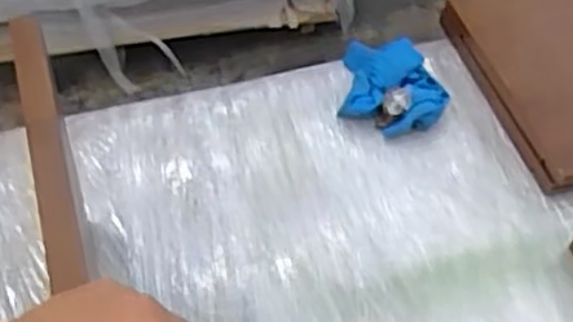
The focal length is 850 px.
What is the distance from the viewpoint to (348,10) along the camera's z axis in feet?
7.61

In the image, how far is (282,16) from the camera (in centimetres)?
224.8

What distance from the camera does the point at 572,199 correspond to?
108.2cm

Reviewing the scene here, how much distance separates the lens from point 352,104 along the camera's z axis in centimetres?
111.9

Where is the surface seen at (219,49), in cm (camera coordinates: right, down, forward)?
(-18.0, -29.7, 226.0)

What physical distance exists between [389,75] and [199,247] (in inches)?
13.56

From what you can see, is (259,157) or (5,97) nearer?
(259,157)

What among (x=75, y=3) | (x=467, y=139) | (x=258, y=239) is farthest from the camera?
(x=75, y=3)

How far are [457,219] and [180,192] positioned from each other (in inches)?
13.45

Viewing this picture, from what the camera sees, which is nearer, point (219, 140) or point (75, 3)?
point (219, 140)

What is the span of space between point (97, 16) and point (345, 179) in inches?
50.09

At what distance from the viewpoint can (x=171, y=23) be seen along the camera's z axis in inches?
86.93

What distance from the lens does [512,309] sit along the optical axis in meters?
0.97

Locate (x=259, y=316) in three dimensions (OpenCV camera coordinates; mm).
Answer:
(-30, 172, 944)

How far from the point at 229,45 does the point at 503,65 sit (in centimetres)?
117.3

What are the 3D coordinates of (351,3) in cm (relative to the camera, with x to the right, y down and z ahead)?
(17.3, -42.1, 226.4)

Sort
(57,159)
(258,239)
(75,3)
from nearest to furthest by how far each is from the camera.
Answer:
(57,159) < (258,239) < (75,3)

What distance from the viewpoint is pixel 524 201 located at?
3.517 ft

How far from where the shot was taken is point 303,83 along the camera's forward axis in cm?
118.5

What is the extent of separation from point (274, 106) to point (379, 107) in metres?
0.15

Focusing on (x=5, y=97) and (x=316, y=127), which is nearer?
(x=316, y=127)

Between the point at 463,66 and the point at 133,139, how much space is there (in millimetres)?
476

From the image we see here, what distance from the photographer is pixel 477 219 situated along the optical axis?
104.0 centimetres
